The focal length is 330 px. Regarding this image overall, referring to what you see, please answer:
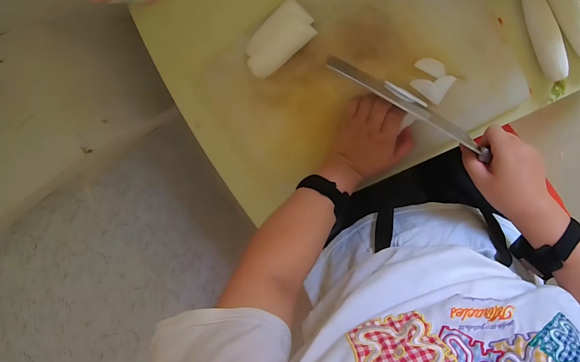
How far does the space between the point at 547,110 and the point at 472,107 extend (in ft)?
3.199

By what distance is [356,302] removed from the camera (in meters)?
0.253

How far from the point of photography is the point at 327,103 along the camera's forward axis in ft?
1.511

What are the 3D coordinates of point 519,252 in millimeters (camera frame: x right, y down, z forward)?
(291, 100, 343)

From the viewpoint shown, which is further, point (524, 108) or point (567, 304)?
point (524, 108)

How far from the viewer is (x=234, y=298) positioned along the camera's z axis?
0.309m

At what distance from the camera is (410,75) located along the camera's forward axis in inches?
16.53

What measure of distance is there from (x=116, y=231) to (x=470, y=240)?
709mm

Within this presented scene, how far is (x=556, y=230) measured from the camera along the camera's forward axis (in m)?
0.270

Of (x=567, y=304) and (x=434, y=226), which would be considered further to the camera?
(x=434, y=226)

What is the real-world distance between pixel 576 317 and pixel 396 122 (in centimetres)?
31.9

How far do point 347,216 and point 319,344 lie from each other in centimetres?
31.2

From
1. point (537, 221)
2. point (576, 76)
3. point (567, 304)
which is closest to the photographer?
point (567, 304)

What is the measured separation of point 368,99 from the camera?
1.347 feet

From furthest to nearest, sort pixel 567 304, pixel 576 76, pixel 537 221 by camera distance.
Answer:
pixel 576 76 > pixel 537 221 > pixel 567 304

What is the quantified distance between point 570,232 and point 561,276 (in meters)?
0.054

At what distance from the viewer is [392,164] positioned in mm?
446

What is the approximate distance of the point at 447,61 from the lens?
15.57 inches

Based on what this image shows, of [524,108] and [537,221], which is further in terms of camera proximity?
[524,108]

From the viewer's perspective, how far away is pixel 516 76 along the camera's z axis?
375mm

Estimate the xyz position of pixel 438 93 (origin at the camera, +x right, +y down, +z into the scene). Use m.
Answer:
(0.205, -0.123, 0.416)

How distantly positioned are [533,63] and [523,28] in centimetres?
5.9

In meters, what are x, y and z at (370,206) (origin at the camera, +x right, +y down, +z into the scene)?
(0.125, 0.041, 0.499)
